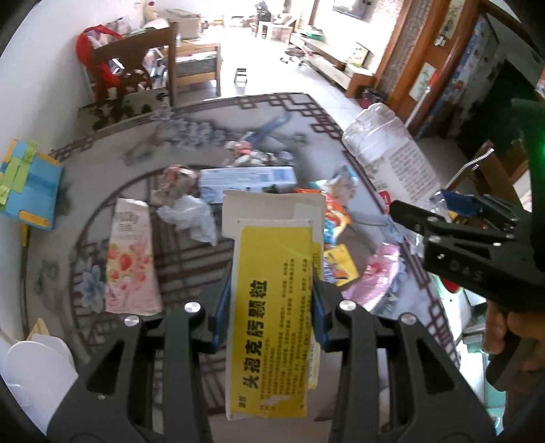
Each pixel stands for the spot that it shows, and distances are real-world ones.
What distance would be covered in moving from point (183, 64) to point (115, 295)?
209.3 centimetres

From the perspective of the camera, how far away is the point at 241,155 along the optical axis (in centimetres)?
34.7

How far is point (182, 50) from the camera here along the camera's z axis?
4.426ft

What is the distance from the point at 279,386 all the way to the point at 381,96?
2879mm

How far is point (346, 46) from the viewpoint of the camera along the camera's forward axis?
224.3cm

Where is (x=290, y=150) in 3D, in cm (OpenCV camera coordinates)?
(4.2, -13.8, 44.2)

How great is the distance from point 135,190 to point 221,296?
360mm

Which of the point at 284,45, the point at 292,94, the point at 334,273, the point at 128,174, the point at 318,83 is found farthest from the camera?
the point at 284,45

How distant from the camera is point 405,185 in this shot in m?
0.141

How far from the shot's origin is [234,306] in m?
0.091

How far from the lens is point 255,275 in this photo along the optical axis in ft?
0.315

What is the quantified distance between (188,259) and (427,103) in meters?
2.472

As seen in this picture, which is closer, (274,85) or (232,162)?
(232,162)

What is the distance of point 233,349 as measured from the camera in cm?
8.3

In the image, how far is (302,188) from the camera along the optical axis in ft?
1.288

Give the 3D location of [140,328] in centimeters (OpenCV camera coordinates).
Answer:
(-5.0, 4.3, 5.9)

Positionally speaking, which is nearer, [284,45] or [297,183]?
[297,183]

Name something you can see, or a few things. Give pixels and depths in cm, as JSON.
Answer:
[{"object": "pink strawberry packet", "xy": [131, 259], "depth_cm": 23.5}, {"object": "patterned table", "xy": [191, 256], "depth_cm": 29.9}, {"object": "yellow medicine box", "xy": [276, 307], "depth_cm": 9.0}]
